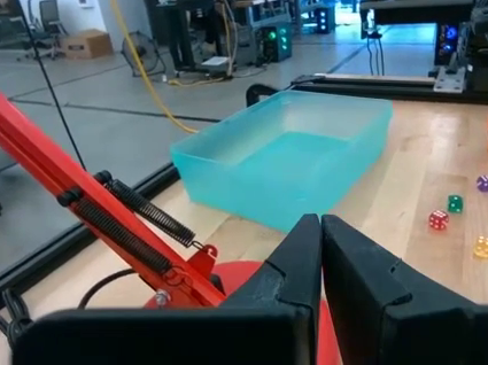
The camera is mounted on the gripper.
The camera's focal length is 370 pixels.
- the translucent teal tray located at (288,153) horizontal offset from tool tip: 0.7 cm to the left.
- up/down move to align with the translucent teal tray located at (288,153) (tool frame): 11.7 cm down.
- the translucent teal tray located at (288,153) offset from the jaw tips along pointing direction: 41.6 cm.
